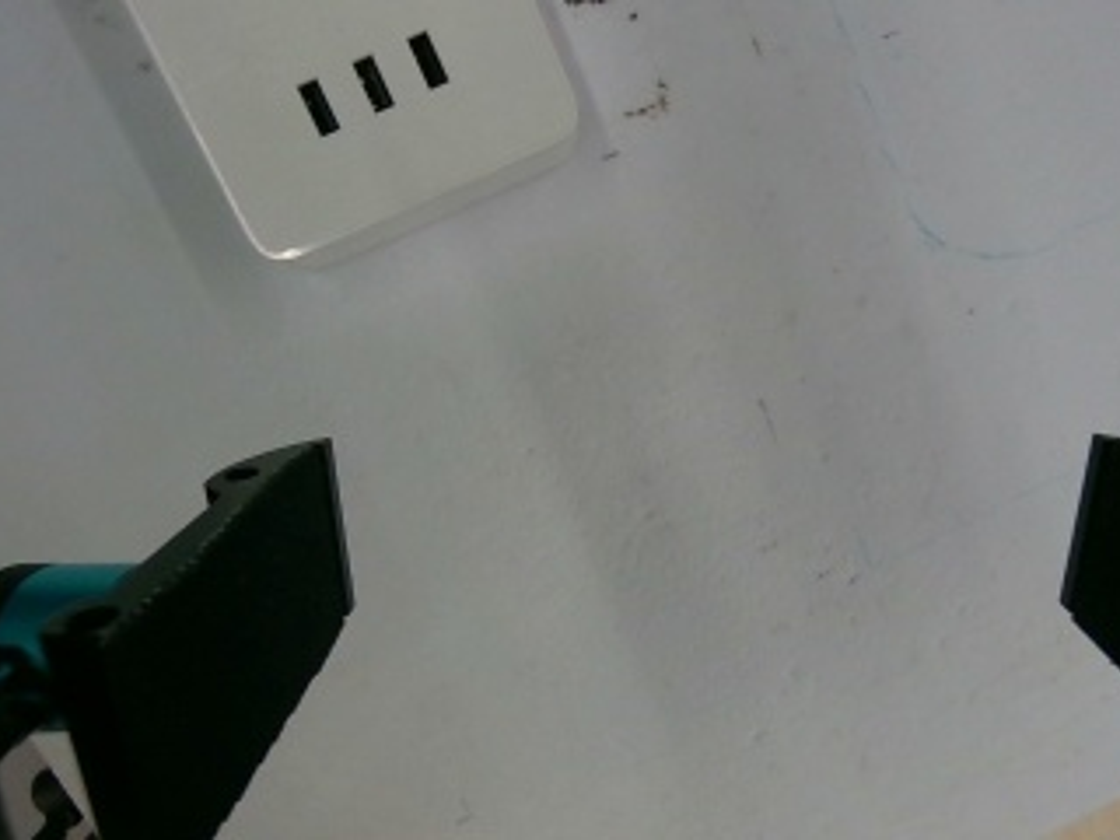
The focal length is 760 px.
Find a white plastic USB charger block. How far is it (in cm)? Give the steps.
Position in the image: (372, 110)
Edges: (197, 133), (572, 133)
Size in the image = 572 - 197 = 375 px
Physical size: about 8.7 cm
Distance = focal length * physical size / size in the image = 760 * 8.7 / 375 = 17.6 cm
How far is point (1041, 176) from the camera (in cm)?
22.7
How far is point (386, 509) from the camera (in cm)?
22.2
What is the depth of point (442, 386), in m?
0.218
